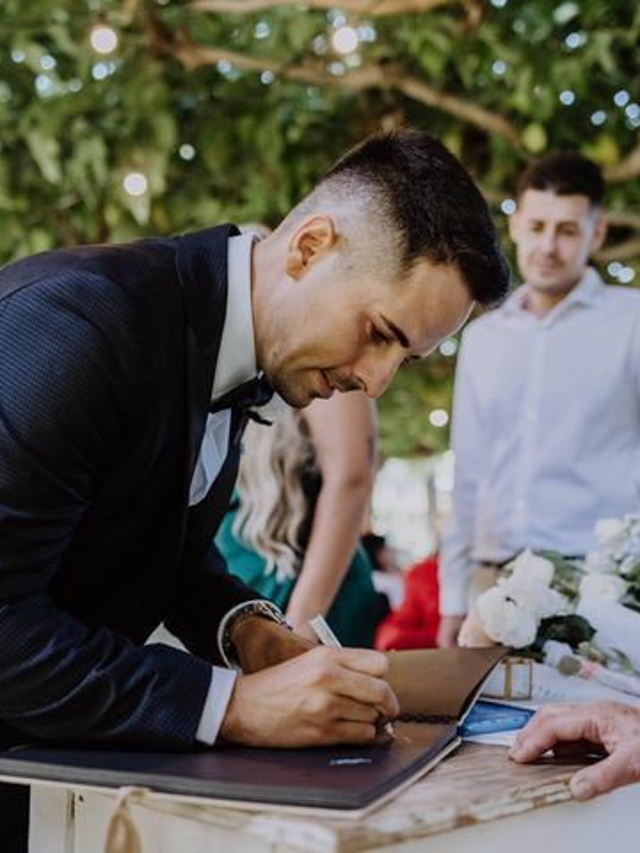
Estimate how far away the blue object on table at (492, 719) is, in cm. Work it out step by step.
Edges: (462, 721), (534, 711)
Actual span ≈ 9.3 cm
Apparent span = √((534 − 462)² + (721 − 711)²) = 73 px
Focal length ≈ 1230 px
Depth = focal length × actual span / apparent span = 1230 × 9.3 / 73 = 156.7 cm
